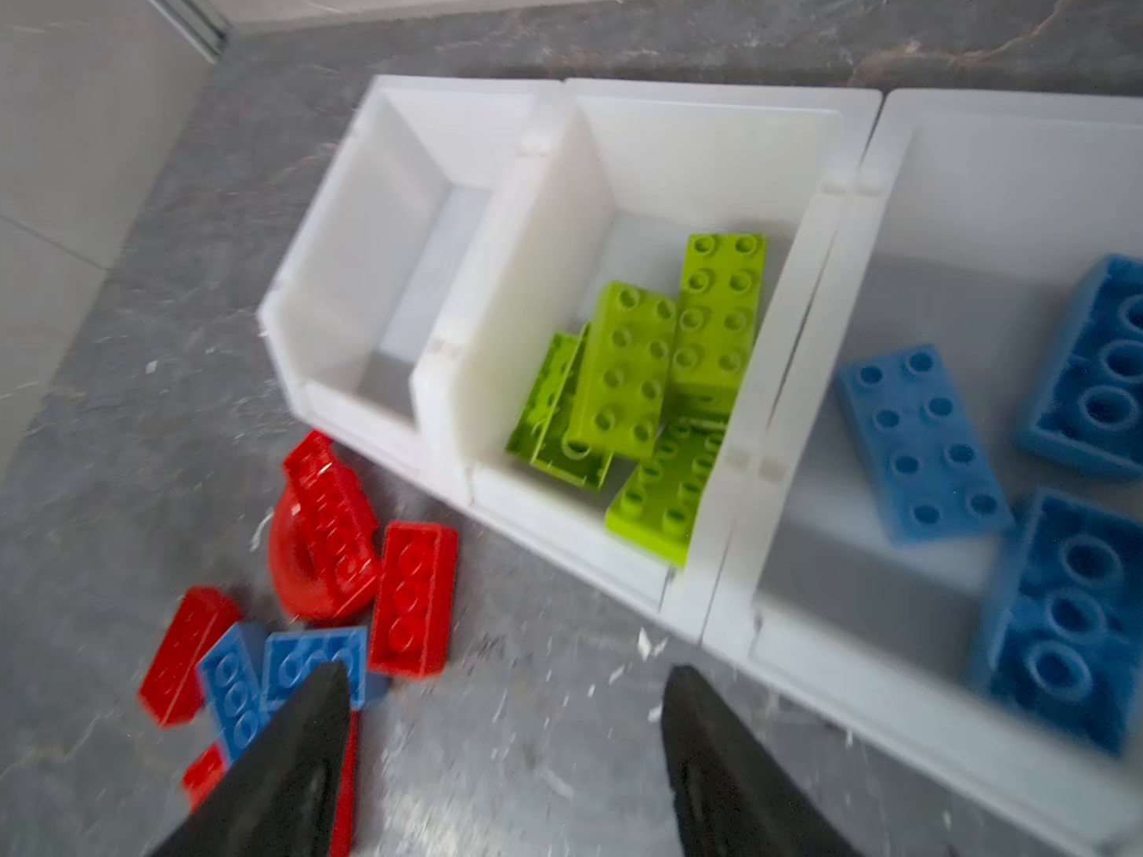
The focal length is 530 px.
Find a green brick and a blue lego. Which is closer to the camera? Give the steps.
Green brick: at (626, 359), depth ≈ 21.2 cm
Blue lego: at (1085, 565), depth ≈ 16.1 cm
Comparison: 16.1 < 21.2
Closer to the camera: blue lego
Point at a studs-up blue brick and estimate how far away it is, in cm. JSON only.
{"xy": [934, 479], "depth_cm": 17.9}
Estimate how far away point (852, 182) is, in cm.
16.5
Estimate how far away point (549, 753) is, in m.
0.23
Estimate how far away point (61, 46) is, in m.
0.52
